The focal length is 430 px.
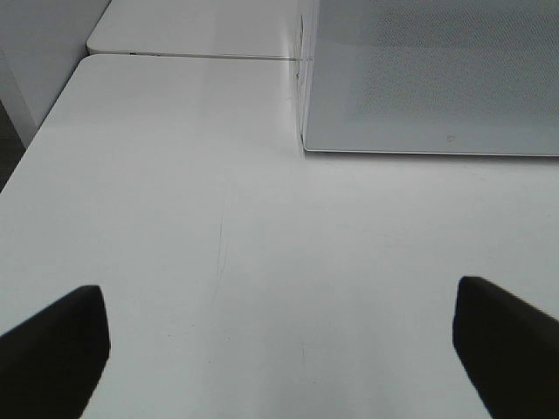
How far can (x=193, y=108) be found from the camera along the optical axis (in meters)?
0.603

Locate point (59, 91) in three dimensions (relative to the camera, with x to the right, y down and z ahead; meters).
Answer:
(-0.311, -0.142, 0.622)

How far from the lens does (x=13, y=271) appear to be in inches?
16.71

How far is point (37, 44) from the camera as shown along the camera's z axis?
1.840 feet

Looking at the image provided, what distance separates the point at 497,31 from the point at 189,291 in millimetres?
387

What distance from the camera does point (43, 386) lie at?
90mm

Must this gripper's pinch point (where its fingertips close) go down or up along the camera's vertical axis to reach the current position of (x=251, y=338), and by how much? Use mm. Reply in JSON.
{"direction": "down", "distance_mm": 100}

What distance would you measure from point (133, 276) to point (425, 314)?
282mm

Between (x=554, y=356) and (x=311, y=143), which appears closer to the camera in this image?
(x=554, y=356)

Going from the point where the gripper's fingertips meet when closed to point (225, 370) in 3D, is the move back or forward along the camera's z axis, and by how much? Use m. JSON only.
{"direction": "forward", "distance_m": 0.246}

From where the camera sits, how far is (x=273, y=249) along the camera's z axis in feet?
1.473

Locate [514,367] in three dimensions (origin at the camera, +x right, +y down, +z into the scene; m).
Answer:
(0.051, 0.039, 0.094)

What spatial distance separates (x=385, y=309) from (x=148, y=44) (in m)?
0.563

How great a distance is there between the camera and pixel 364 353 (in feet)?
1.242

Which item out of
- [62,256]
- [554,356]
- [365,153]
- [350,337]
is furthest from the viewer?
[365,153]

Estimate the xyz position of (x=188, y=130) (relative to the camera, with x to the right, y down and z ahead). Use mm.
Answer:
(-119, -80, 572)

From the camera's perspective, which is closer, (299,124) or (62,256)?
(62,256)

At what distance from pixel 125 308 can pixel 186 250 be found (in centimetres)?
8.0

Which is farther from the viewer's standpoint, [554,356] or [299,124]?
[299,124]

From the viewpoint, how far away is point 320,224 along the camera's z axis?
0.472 metres

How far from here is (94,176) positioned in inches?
20.17

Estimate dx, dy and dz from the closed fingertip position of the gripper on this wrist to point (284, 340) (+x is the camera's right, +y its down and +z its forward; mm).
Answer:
(6, 102, 263)

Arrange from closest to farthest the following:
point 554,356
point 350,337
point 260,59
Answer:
point 554,356 → point 350,337 → point 260,59

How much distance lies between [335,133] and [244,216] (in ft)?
0.476

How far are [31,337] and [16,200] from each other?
46.5 cm

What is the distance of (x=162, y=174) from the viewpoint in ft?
1.699

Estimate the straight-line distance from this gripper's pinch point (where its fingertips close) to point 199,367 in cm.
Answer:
28.2
